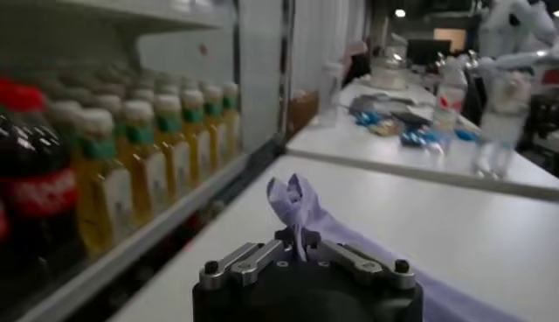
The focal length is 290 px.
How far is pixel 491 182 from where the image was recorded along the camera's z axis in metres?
0.588

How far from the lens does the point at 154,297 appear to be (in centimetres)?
27.5

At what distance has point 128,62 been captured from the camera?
0.650 metres

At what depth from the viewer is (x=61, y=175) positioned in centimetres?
30.6

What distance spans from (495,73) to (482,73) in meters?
0.079

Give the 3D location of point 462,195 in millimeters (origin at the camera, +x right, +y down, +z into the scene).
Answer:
(327, 53, 512)

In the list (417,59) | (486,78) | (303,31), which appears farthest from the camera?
(417,59)

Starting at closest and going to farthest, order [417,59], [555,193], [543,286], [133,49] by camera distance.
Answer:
[543,286]
[555,193]
[133,49]
[417,59]

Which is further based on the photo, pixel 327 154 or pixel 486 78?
pixel 486 78

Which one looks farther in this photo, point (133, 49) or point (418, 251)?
point (133, 49)

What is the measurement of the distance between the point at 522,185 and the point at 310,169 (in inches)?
16.83

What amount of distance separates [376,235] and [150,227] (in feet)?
1.145

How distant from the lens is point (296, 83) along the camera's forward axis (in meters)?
3.271

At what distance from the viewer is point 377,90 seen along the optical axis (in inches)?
78.03

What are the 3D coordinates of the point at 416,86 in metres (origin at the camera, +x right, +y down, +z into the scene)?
(1.118, -0.650, 2.351)

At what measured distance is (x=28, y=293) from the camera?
0.306m

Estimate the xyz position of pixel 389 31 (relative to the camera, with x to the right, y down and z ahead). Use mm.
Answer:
(2235, -2728, 5857)

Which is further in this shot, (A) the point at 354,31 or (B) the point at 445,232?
(A) the point at 354,31

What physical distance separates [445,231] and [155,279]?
0.379 m

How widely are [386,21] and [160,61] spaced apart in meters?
6.262

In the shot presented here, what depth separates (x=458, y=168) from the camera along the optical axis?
0.638 meters

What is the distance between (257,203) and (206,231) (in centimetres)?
9.9

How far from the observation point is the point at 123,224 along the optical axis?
0.419 m
